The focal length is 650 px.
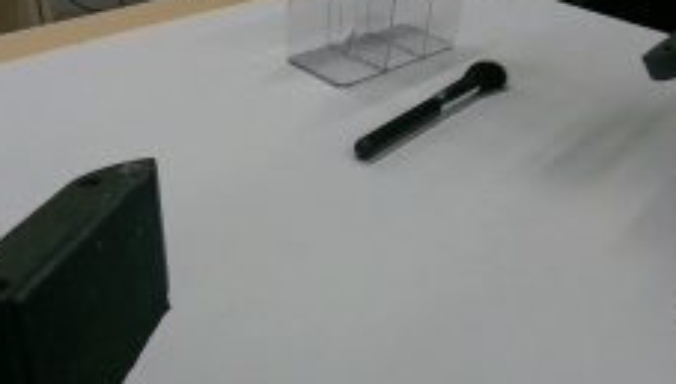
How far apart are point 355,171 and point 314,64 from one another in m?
0.122

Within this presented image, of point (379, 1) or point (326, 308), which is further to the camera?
point (379, 1)

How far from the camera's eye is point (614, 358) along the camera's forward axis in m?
0.256

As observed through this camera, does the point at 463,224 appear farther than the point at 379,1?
No

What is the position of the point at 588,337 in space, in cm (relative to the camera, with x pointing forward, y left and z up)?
(26.3, -10.3, -6.0)

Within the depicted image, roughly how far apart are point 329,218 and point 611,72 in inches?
12.03

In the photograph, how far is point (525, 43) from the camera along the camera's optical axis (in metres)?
0.533

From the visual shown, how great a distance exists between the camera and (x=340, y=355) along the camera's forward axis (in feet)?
0.816

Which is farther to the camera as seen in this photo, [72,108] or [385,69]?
[385,69]

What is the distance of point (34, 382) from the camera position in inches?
2.71

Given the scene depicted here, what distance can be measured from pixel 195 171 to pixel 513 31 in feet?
1.110

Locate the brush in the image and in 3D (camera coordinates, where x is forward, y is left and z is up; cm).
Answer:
(430, 114), at (39.5, -5.7, 4.8)

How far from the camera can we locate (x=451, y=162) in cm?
36.6

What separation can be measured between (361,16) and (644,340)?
26.0 cm

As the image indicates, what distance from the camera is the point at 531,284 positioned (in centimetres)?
28.7

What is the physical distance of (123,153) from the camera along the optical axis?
0.349 metres

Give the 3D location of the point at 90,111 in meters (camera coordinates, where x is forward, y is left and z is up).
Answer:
(0.383, 0.143, 0.047)

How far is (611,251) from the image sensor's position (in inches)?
12.25
